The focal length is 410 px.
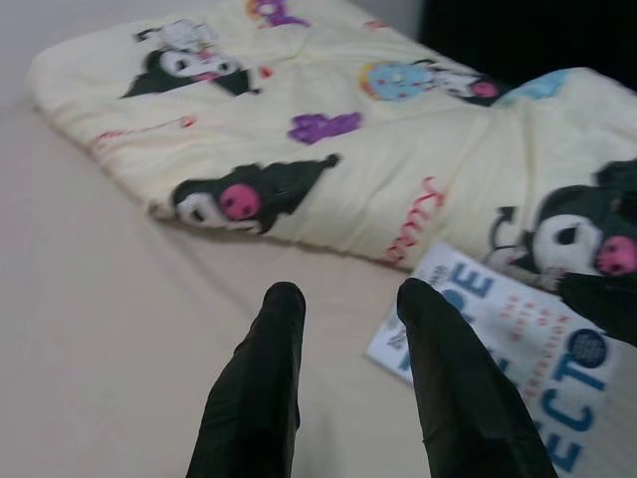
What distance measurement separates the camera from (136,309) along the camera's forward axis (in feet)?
1.417

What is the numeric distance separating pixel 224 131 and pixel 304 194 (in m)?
0.181

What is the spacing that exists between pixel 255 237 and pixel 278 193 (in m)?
0.092

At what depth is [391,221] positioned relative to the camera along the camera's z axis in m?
0.432

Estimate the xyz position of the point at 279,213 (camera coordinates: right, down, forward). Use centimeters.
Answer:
(-4.7, -2.7, 44.0)

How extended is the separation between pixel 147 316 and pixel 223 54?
474mm

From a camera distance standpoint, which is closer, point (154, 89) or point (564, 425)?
point (564, 425)

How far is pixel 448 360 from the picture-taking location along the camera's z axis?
74mm

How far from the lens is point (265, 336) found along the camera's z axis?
3.11 inches

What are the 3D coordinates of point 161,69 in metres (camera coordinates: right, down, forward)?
(-0.255, -0.269, 0.642)

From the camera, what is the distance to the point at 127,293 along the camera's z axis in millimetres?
443

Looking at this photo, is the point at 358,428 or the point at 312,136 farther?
the point at 312,136

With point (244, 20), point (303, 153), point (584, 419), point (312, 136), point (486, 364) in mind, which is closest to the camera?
point (486, 364)

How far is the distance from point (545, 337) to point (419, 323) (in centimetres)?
36.0

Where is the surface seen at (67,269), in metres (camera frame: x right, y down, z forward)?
(-0.292, 0.035, 0.463)

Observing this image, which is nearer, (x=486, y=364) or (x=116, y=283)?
(x=486, y=364)

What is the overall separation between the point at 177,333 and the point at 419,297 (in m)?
0.372

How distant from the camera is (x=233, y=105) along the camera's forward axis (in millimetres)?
581

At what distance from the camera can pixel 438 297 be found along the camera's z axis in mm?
93

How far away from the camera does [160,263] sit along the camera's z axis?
0.470m

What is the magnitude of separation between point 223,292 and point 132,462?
0.176m

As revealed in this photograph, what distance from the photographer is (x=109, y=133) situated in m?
0.552

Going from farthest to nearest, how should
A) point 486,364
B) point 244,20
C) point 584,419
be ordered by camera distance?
1. point 244,20
2. point 584,419
3. point 486,364
